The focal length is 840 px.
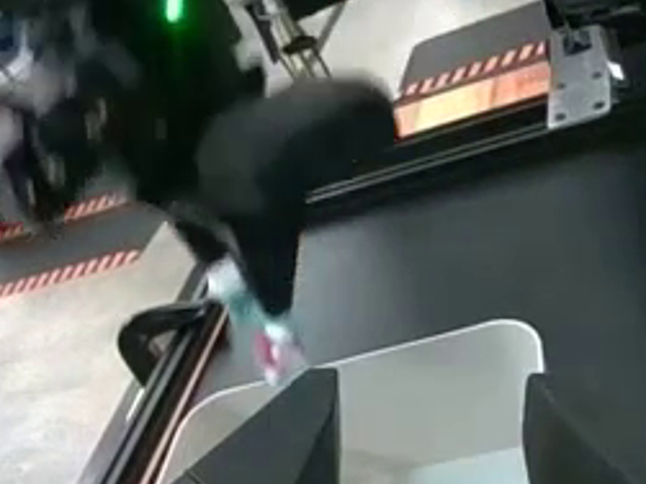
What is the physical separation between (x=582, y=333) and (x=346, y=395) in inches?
6.04

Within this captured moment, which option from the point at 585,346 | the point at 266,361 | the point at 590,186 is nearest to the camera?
the point at 266,361

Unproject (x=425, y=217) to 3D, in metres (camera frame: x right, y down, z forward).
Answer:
(0.083, -0.019, 0.668)

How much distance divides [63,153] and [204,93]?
0.177ft

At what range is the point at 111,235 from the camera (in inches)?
127.17

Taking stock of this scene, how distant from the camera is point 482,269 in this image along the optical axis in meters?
0.577

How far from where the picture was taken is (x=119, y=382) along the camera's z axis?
234.1 cm

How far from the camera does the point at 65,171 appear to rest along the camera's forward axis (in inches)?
11.60

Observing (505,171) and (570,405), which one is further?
(505,171)

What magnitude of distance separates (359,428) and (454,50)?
2.660m

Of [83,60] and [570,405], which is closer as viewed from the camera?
[570,405]

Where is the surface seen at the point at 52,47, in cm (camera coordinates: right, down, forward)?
(-9.2, -6.6, 29.0)

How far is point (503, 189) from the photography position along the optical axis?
2.128 feet

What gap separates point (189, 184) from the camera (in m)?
0.307

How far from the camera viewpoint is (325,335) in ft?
1.970

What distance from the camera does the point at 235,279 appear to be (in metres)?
0.352

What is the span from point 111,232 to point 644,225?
2880mm

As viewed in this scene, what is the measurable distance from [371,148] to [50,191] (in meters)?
0.113

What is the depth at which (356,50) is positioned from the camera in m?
3.427

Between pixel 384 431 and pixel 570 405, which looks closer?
pixel 570 405

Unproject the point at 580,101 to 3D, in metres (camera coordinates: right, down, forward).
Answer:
(0.204, -0.111, 0.654)

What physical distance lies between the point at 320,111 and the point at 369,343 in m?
0.314

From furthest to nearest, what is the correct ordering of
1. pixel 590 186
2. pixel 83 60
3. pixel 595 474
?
1. pixel 590 186
2. pixel 83 60
3. pixel 595 474
